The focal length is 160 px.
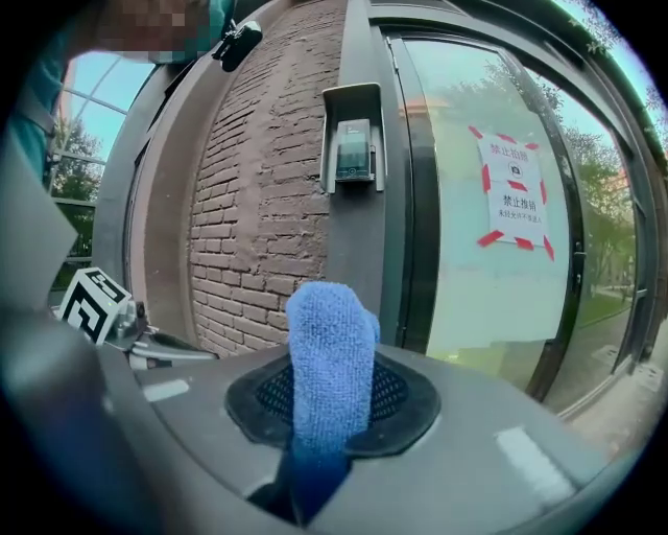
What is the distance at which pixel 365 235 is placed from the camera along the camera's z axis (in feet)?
1.059

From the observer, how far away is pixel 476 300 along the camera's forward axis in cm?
40.5

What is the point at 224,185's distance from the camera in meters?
0.571

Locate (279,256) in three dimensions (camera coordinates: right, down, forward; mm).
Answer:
(-191, -24, 511)

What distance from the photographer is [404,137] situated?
439 millimetres

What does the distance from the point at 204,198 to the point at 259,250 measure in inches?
18.61

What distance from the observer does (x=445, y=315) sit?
1.441 ft

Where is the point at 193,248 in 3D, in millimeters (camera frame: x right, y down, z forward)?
(-726, -79, 641)

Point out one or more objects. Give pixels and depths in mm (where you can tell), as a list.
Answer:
- grey metal hood (327, 136): 304 mm
- glass door (459, 273)

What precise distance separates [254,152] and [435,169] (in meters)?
0.694

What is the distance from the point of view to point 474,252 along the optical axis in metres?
0.406

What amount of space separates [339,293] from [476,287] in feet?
1.845

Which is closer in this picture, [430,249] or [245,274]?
[430,249]

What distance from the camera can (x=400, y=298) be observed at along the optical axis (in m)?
0.448

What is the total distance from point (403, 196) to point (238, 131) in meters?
0.813

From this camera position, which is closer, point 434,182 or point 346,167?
point 346,167

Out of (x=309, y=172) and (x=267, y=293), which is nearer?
(x=309, y=172)

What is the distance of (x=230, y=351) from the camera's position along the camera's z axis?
61.2 cm
